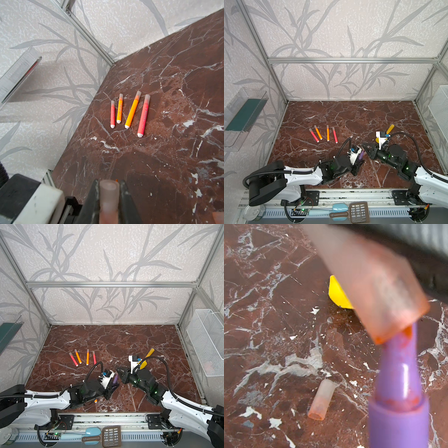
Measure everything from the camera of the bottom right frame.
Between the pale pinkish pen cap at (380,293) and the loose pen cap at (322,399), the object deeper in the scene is the loose pen cap.
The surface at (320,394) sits eight inches from the camera.
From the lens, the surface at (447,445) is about eight inches away.
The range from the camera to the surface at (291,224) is seventeen inches.
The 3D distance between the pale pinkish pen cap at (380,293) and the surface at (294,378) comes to eight inches.
